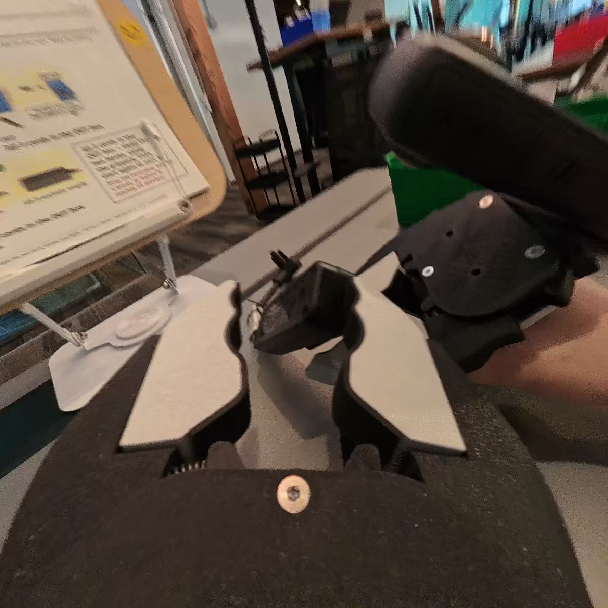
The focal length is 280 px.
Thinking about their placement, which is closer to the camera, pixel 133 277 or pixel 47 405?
pixel 47 405

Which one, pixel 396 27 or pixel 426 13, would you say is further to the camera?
pixel 426 13

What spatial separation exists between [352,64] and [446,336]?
1.645 m

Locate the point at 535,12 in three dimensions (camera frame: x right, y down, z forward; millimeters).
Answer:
(3329, -4207, 4017)

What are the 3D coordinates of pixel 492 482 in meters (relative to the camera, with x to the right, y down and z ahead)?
(0.038, 0.036, 0.057)

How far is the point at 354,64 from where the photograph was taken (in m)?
1.291

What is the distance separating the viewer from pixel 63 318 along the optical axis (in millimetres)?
2238

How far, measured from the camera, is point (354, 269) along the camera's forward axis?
0.375 m

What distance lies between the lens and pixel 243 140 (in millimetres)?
2643

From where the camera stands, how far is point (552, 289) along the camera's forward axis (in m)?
0.106

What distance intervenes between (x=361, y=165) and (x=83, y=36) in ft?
4.672

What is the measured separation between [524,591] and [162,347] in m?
0.092

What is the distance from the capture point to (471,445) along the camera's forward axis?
0.063 metres

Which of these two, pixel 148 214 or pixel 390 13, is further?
pixel 390 13

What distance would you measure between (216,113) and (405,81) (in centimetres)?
311.1

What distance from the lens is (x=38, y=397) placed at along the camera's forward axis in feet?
1.038

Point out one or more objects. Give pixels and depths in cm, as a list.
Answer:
- adapter [309,306]: 14.3 cm

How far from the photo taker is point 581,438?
169 mm
